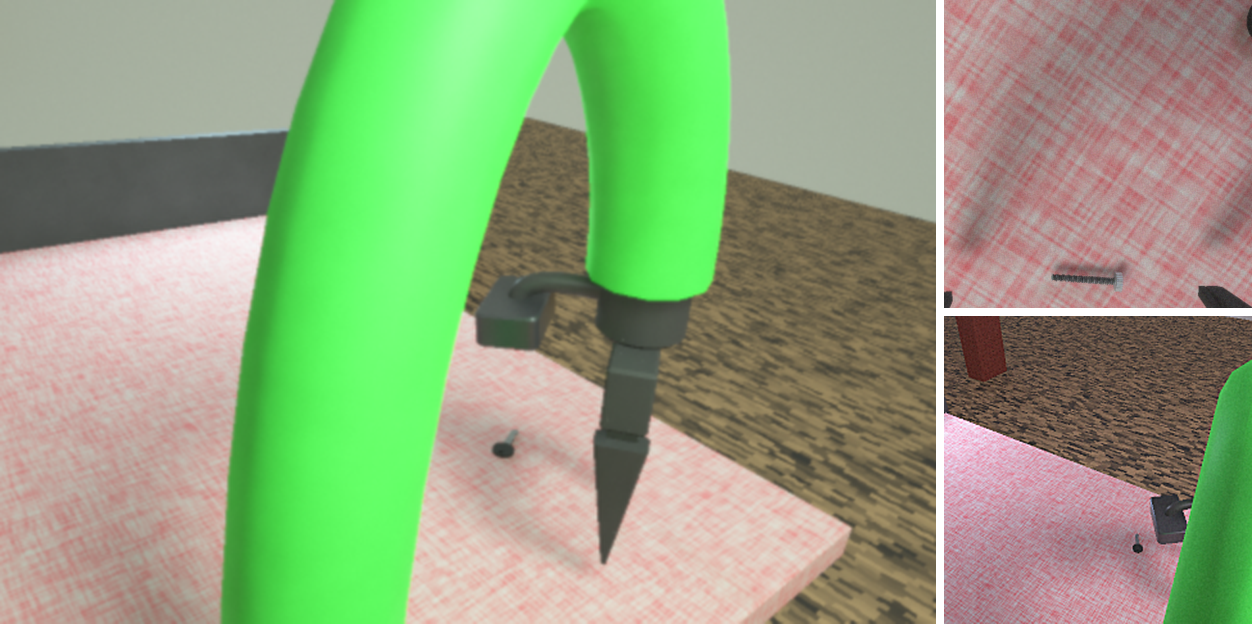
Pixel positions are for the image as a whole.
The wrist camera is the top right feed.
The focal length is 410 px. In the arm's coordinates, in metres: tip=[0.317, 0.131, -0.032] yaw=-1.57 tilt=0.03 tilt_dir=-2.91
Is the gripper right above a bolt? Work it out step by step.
Bolt: at (1093, 280)
Where the gripper would land: (1073, 270)
Offset right in the picture ≈ 0.008 m
Offset up in the picture ≈ -0.002 m
Picture right, in the arm's axes = (cos(yaw), sin(yaw)) = (cos(-1.57), sin(-1.57)) = (0.001, -1.000)
Picture up, in the arm's axes = (-sin(yaw), cos(yaw)) = (1.000, 0.001)
Move = offset right × picture right + offset up × picture up = 0.008 × (0.001, -1.000) + (-0.002) × (1.000, 0.001) = (-0.002, -0.008) m
New position = tip + move = (0.317, 0.131) + (-0.002, -0.008) = (0.315, 0.123) m
Length of the move = √((-0.002)² + (-0.008)²) = 0.008 m
Lined up (within 0.02 m)? 0.008 < 0.02, so yes
